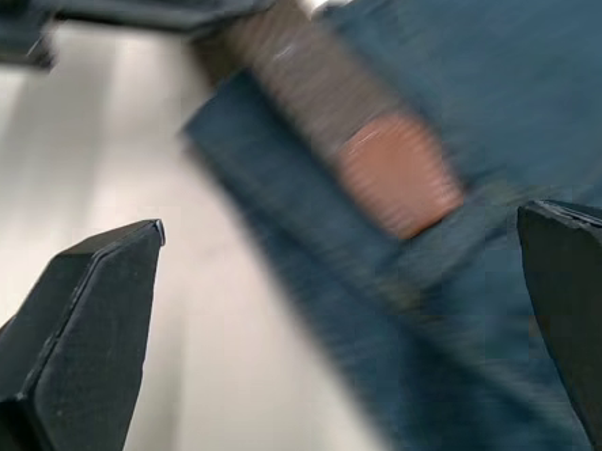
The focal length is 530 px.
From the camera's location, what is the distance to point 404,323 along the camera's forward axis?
156 mm

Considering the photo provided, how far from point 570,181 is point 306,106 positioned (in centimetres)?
9.7

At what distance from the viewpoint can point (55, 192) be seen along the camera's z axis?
0.799ft

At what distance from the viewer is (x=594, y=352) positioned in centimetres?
7.3

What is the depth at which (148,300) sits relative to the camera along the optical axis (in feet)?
0.315

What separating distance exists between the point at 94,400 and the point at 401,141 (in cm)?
14.2

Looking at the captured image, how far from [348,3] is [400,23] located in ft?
0.105

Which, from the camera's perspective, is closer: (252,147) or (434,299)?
(434,299)

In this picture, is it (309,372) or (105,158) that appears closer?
(309,372)

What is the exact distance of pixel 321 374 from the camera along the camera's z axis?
164 millimetres

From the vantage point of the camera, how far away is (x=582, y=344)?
7.7 cm

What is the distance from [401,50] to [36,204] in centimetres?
18.1

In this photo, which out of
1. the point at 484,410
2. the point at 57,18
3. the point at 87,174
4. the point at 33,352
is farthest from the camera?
the point at 87,174

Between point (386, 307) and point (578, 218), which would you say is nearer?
point (578, 218)

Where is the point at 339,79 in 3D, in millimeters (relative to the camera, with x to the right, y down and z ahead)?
(15, -56, 198)

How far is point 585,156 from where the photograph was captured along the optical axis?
0.612 feet

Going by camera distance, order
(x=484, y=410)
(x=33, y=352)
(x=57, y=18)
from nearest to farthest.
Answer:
(x=33, y=352), (x=484, y=410), (x=57, y=18)

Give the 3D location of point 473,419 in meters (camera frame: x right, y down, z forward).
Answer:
(0.045, 0.050, 0.137)

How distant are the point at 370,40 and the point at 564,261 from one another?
0.187 m

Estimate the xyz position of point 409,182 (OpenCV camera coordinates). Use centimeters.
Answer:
(3.7, -1.5, 17.9)

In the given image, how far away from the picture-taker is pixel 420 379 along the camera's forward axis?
0.488 ft

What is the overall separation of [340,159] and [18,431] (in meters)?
0.144

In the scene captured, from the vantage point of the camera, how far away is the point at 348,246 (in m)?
0.175
